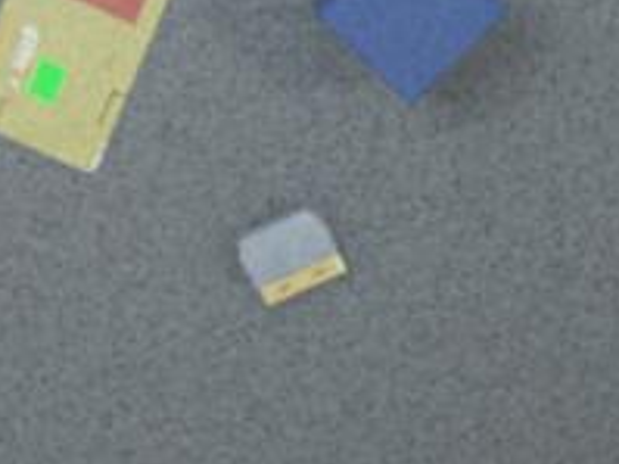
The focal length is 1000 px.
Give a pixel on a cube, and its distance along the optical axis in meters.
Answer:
(409, 4), 0.319 meters

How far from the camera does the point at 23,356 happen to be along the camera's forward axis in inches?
15.79

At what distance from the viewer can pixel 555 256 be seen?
39.3cm

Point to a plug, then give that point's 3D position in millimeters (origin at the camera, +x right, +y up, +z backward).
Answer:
(290, 253), at (-8, -8, -379)

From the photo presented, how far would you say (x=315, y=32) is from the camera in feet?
1.191

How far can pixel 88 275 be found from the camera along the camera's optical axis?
0.390m

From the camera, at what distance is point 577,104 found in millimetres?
375

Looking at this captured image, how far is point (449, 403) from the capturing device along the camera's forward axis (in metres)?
0.412

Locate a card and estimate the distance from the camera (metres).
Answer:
[69, 35], 0.359 metres
